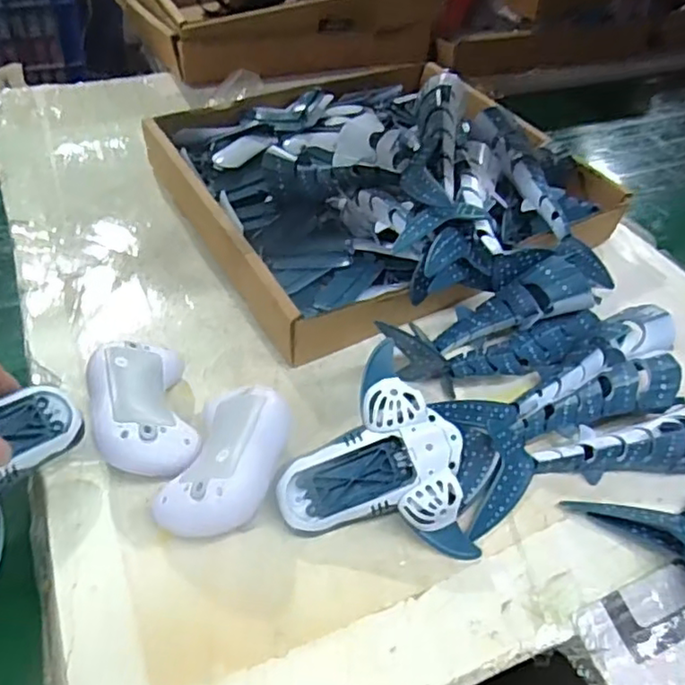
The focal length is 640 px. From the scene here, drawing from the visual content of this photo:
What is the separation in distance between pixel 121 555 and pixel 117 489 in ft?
0.163

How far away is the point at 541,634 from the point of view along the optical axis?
0.382m

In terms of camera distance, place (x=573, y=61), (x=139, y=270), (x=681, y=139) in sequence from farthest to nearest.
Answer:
(x=573, y=61) > (x=681, y=139) > (x=139, y=270)

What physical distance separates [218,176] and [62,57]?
0.907m

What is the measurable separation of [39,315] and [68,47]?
40.22 inches

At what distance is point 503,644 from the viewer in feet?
1.232

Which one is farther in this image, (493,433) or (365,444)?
(493,433)

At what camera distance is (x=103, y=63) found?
68.78 inches

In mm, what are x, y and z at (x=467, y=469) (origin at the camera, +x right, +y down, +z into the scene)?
(89, 90, 455)

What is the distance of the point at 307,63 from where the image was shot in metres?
0.896

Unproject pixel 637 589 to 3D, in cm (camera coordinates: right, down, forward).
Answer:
(18.7, 15.7, 40.5)

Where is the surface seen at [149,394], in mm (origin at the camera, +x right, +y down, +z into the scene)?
(-136, 36, 451)

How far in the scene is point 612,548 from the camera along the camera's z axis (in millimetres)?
422

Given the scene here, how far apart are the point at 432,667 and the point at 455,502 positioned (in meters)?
0.095

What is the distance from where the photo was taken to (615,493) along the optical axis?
45.6 centimetres

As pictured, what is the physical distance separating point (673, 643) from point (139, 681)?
0.313 meters

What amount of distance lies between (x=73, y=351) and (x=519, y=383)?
0.364 m

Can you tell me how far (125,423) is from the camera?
16.25 inches

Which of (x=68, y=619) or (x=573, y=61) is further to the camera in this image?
(x=573, y=61)

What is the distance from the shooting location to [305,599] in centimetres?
38.7

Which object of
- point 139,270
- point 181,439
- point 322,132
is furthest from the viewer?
point 322,132

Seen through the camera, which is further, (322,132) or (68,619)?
(322,132)

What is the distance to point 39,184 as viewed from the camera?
2.239ft
